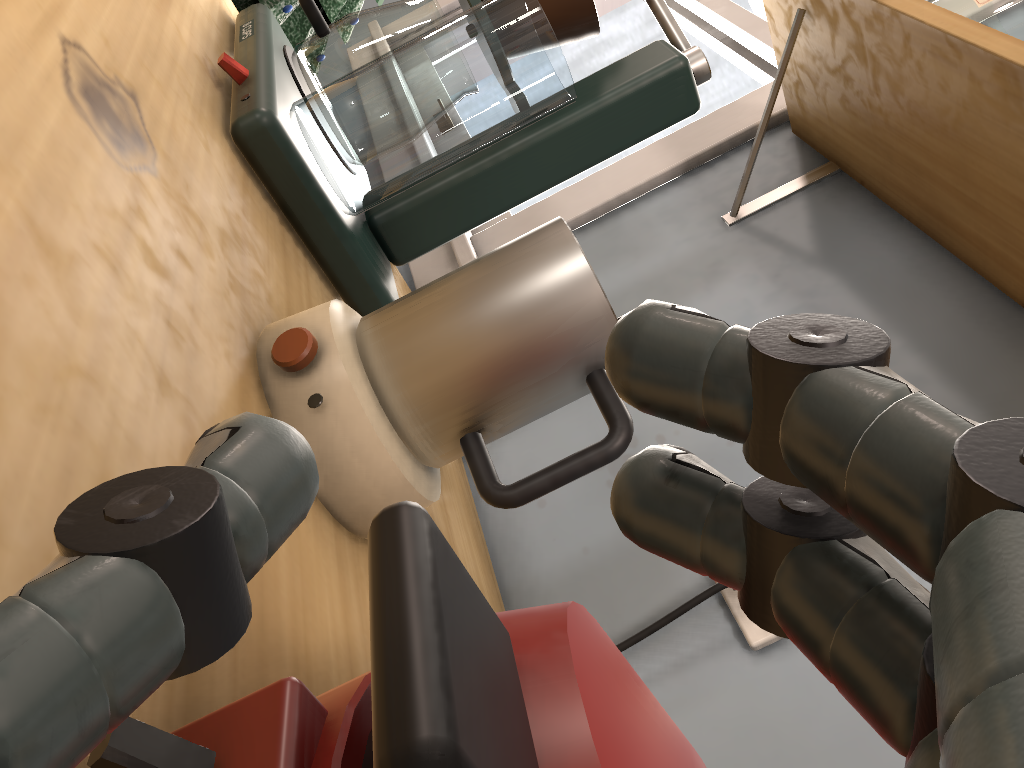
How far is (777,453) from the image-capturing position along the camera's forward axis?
10.4 cm

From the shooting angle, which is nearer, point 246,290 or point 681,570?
point 246,290

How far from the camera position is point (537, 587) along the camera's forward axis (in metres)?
0.712

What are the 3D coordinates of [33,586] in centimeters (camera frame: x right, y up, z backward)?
(-4.8, -2.0, -8.8)

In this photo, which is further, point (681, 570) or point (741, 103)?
point (741, 103)

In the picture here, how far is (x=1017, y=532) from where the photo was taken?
6.7cm

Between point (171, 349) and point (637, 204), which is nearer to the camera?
point (171, 349)

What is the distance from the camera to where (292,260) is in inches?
23.24

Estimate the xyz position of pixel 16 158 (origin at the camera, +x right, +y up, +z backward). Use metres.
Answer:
(-0.167, 0.076, -0.298)

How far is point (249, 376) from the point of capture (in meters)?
0.409

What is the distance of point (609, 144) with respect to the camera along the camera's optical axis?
0.731 metres

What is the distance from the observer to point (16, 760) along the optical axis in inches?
3.12

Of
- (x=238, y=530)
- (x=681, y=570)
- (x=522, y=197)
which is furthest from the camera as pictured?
(x=522, y=197)

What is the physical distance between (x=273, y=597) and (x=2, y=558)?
131 millimetres

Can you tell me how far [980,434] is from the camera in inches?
3.13

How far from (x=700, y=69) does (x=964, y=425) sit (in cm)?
70.5

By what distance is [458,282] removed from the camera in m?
0.437

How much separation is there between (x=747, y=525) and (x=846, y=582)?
16 millimetres

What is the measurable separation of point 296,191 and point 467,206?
0.168 metres

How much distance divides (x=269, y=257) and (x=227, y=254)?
0.249ft

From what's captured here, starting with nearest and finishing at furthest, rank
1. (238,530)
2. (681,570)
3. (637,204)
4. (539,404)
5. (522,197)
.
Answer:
1. (238,530)
2. (539,404)
3. (681,570)
4. (522,197)
5. (637,204)

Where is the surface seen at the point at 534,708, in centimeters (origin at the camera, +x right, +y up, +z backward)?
(0.5, -6.9, -18.9)

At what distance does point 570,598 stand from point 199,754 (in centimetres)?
51.8
